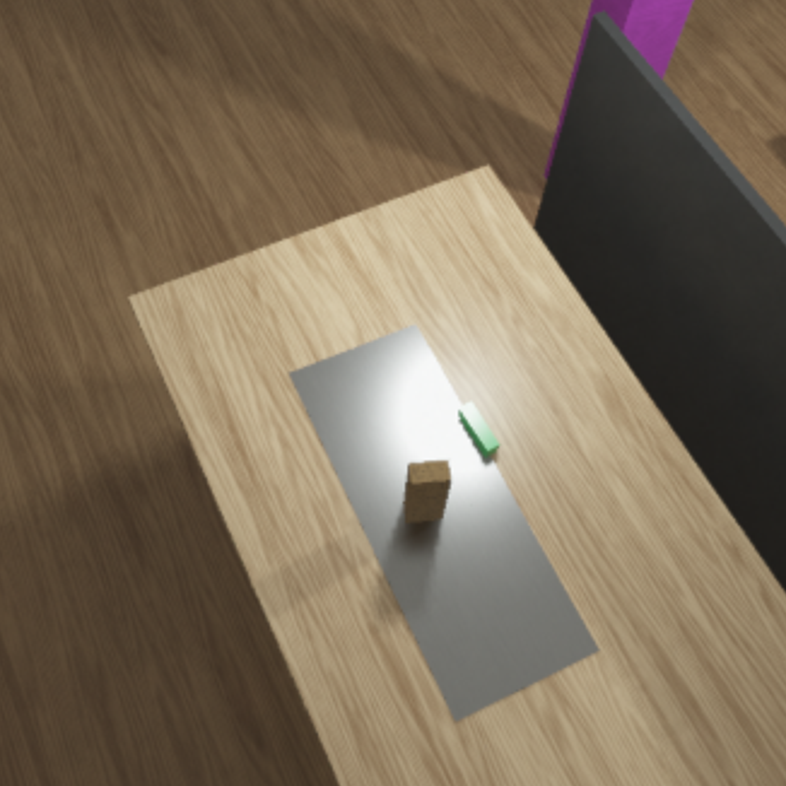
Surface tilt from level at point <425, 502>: 90°
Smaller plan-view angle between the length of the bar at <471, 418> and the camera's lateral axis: 61°
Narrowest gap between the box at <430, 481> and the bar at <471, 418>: 9.2 centimeters
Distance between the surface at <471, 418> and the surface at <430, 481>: 19.7 centimeters
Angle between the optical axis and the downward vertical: 28°
